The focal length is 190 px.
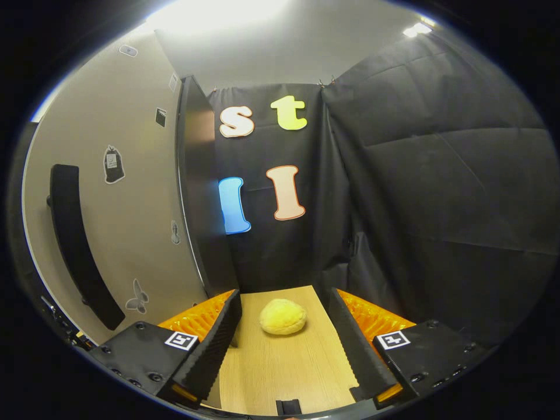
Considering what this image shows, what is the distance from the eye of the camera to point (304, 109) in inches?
38.56

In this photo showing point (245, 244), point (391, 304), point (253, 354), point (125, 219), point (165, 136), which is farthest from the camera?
point (245, 244)

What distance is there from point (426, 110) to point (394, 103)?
0.15 metres

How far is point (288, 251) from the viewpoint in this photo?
3.122ft

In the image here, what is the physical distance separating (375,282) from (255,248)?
63.0 cm

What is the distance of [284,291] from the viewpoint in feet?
2.67

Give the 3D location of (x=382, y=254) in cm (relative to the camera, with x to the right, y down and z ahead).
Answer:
(45.4, 22.0, 72.1)

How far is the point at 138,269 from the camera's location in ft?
0.57

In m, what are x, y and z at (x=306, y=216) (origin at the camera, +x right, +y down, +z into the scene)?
(0.139, 0.040, 0.973)

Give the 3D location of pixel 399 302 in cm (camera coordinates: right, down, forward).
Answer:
(50.5, 44.2, 57.9)

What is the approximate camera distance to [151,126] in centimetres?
23.9

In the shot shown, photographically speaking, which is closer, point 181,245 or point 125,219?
point 125,219

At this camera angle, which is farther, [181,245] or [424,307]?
[424,307]

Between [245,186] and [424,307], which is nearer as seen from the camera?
[424,307]

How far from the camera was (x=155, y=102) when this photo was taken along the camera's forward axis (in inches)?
9.27

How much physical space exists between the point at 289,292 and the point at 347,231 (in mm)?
466

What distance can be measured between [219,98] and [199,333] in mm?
1231

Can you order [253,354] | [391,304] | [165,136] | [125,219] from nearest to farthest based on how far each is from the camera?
[125,219]
[165,136]
[253,354]
[391,304]

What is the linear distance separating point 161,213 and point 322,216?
2.677 ft

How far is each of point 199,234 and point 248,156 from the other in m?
0.66

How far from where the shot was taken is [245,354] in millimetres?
390

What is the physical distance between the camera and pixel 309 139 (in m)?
0.97

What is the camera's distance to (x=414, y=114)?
443 millimetres
